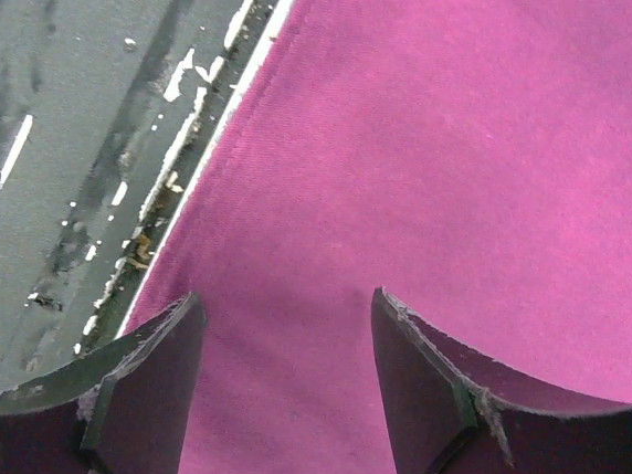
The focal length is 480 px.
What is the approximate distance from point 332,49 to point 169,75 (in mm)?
49

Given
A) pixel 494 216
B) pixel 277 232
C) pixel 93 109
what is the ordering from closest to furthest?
pixel 93 109, pixel 277 232, pixel 494 216

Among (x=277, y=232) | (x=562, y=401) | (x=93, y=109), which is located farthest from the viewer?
(x=277, y=232)

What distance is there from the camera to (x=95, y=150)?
13.4 centimetres

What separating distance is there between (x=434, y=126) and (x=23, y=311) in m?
0.142

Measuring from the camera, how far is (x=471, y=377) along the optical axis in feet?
0.276

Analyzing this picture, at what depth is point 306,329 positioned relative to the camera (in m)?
0.163

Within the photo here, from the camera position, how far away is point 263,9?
0.140 metres

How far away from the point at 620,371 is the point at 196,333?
18.2 cm

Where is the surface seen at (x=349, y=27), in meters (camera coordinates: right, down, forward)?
(0.010, -0.064, 0.147)

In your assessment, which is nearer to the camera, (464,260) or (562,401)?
(562,401)

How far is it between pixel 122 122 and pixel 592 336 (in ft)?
0.643

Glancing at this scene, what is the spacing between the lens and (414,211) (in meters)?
0.166

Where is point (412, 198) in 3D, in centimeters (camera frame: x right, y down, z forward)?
(3.3, -1.3, 16.5)

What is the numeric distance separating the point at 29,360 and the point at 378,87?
137 mm

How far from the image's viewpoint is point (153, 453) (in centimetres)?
9.6

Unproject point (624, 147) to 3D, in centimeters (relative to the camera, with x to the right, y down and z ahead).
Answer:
(11.6, -3.3, 18.6)

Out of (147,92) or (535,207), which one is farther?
(535,207)

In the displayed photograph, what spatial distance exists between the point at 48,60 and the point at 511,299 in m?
0.174

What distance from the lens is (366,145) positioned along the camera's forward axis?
0.156 m

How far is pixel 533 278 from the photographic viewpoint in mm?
186

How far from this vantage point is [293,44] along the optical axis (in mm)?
144

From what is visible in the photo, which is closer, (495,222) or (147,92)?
(147,92)
